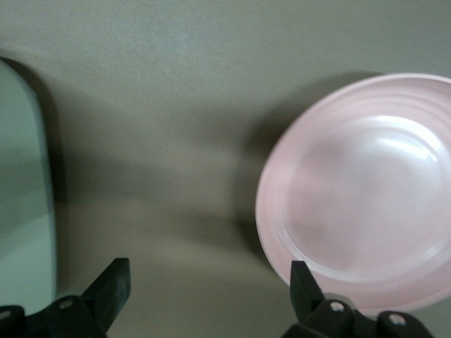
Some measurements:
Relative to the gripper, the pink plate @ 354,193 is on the right.
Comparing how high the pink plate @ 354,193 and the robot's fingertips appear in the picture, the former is higher.
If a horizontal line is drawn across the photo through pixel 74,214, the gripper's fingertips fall below it.
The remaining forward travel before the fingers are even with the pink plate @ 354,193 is 6.9 cm.
